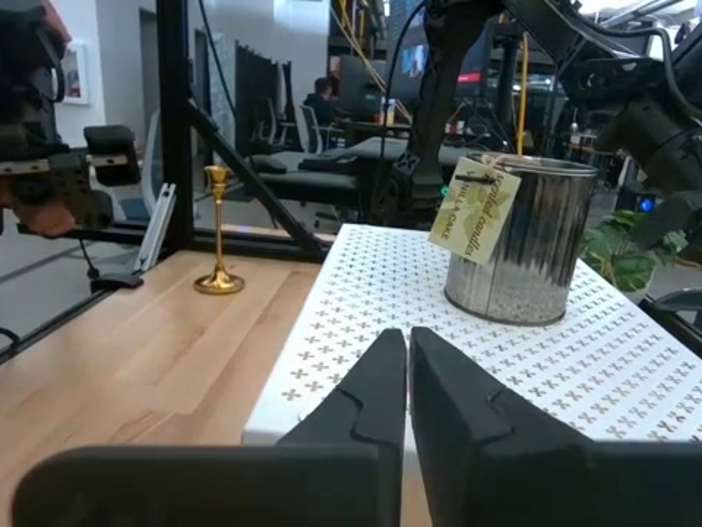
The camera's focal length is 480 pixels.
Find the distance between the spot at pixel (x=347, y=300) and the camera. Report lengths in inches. 11.3
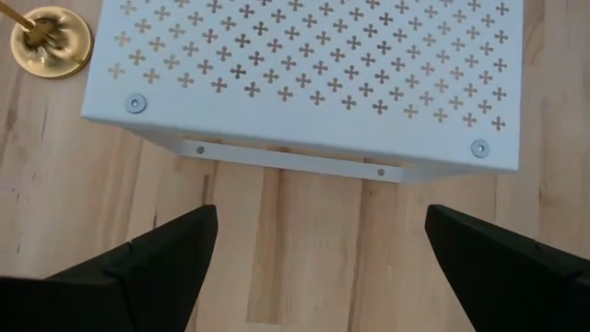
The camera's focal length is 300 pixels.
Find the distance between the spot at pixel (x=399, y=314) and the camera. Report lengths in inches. 10.9
